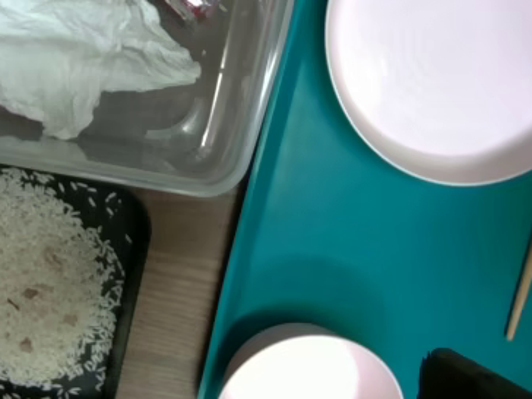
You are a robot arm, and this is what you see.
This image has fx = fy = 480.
how far in front of the tool tip is the teal tray at (377, 255), along the approach
=> 0.204 m ahead.
Relative to my fingertips, how far to the side is the teal tray at (377, 255)?
=> 0.124 m right, roughly.
